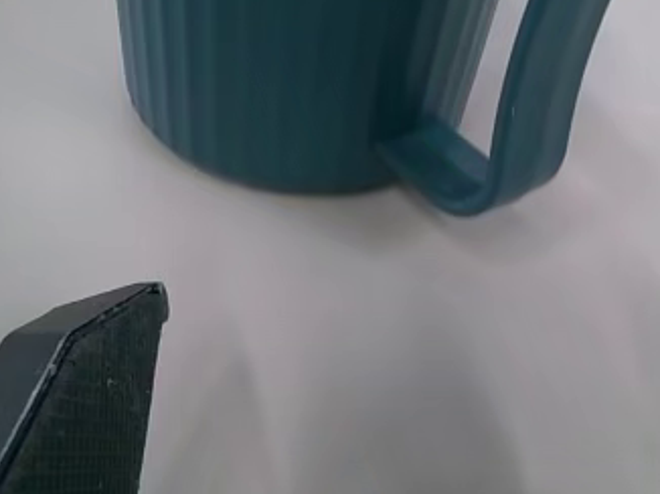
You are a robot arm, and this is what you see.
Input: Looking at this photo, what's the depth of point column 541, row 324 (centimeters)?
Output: Estimated at 15.1 cm.
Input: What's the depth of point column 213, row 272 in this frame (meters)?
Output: 0.154 m, roughly.
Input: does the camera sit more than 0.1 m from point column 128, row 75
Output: yes
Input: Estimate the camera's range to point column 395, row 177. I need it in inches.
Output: Depth: 6.7 in.
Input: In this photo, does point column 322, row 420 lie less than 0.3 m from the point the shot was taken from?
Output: yes
